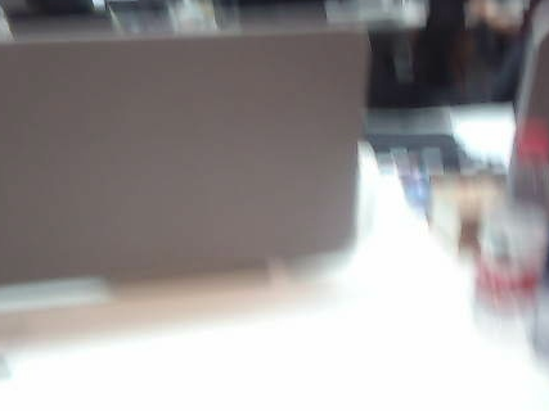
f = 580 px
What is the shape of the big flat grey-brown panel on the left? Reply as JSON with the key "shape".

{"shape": "rectangle"}

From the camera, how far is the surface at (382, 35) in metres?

The depth is 3.56 m.

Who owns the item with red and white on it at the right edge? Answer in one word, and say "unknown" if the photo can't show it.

Unknown

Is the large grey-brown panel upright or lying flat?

The panel is standing upright.

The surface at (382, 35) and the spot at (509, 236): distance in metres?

That's roughly 3.13 m.

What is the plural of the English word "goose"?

The plural is "geese"

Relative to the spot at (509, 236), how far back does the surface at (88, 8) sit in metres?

2.28 m, approximately.

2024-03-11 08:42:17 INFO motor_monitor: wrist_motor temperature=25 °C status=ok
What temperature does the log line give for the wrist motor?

25 °C

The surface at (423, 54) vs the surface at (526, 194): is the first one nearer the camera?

No.

